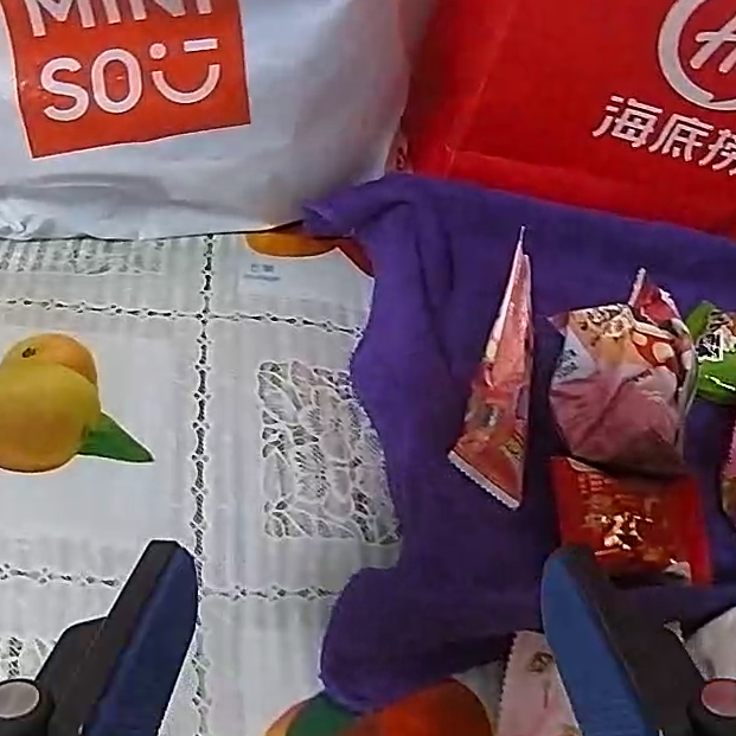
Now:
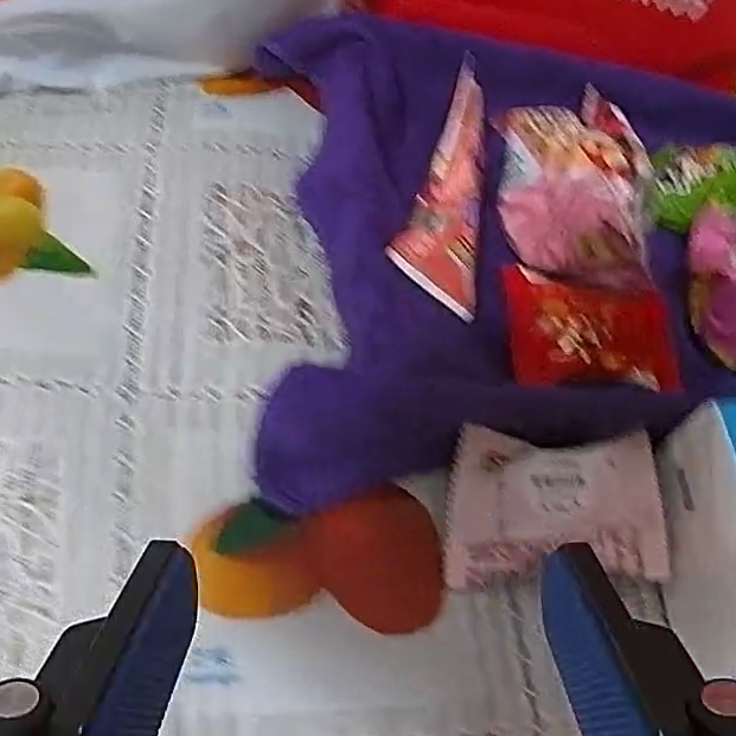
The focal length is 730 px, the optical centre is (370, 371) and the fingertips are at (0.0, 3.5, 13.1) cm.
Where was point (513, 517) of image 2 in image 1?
[559, 716]
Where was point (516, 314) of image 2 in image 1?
[564, 509]
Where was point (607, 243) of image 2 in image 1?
[652, 441]
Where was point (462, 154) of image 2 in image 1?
[511, 334]
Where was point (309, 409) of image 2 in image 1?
[373, 611]
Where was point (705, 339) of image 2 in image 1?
[735, 520]
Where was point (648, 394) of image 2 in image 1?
[683, 584]
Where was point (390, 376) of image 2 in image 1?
[447, 576]
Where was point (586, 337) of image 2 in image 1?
[628, 531]
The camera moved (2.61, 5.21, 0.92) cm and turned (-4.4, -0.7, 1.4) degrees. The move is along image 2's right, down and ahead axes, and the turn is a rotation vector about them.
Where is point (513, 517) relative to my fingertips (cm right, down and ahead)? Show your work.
Match in image 1: (559, 716)
Lens distortion: too large to triangulate
Depth by eye: about 22.5 cm
Right of the camera: about 4.5 cm
Down from the camera: about 4.7 cm
From the fingertips = (right, down, depth) - fingertips = (4.5, 4.7, 22.5) - (0.0, 3.5, 13.1) = (4.5, 1.2, 9.4) cm
Between the fingers? no
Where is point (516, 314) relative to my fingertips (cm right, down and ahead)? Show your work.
Match in image 1: (564, 509)
Lens distortion: small
Corrected for the turn = (564, 509) rotated by (4.4, 0.7, -1.4) degrees = (574, 447)
Shift in y = 447 - 314 = 133 px
Pixels from centre = 447 - 371 = 76 px
Depth = (focal length * move down - pixels from centre * move ahead) / shift = (730 * 5.21 - 76 * 0.92) / 133 = (3803.3 - 69.92) / 133 = 3733.38 / 133 = 28.1 cm
Right of the camera = (x - centre x) * depth / focal length = (516 - 370) * 28.1 / 730 = 5.6 cm
Down from the camera = (y - centre y) * depth / focal length = (314 - 371) * 28.1 / 730 = -2.2 cm
From the fingertips = (right, down, depth) - fingertips = (5.6, -2.2, 28.1) - (0.0, 3.5, 13.1) = (5.6, -5.7, 15.0) cm
Between the fingers? no
